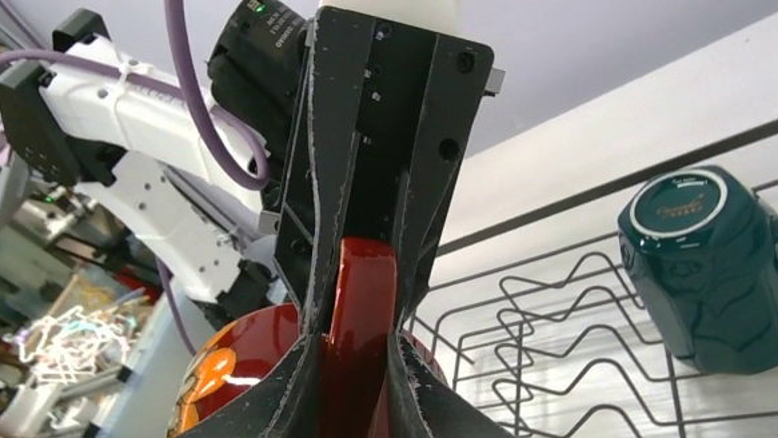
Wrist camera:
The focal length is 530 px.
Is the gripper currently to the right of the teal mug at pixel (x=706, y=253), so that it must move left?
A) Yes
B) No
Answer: B
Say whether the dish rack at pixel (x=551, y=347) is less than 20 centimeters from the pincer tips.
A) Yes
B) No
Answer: B
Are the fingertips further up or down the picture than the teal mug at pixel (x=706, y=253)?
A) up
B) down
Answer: B
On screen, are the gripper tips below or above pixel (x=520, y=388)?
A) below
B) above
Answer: B
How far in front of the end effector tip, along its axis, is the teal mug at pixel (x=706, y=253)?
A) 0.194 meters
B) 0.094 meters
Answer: B
